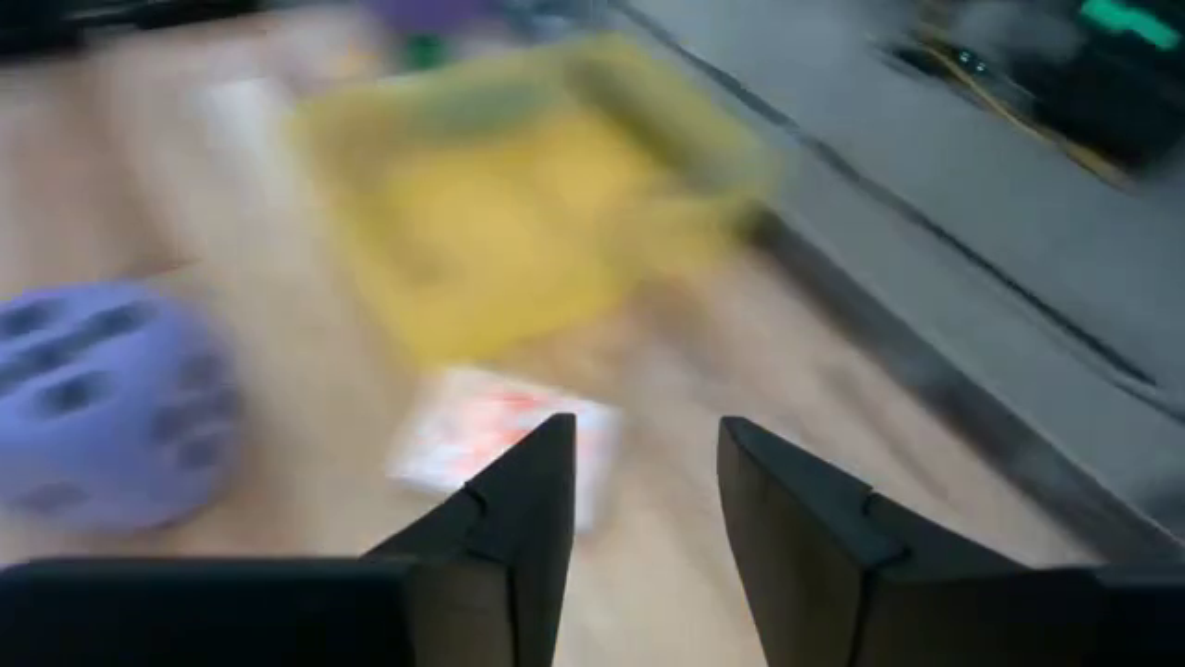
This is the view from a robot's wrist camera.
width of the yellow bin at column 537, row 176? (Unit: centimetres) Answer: roughly 26.0 centimetres
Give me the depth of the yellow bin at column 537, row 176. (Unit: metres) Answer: About 0.440 metres.
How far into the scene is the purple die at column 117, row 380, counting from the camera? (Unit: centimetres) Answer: Approximately 22.1 centimetres.
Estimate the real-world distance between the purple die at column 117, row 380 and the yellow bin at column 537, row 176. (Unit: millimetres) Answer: Around 289 millimetres, point to point.
